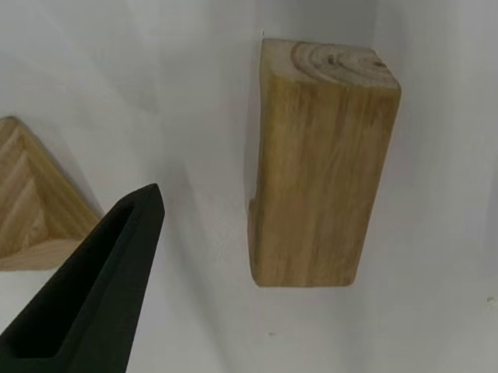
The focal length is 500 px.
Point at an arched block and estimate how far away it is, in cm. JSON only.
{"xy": [321, 169], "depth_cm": 11.9}
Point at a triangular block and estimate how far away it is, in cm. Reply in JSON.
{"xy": [8, 196], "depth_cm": 12.8}
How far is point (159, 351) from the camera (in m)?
0.196
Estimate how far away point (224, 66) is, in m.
0.132
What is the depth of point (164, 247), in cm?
16.5
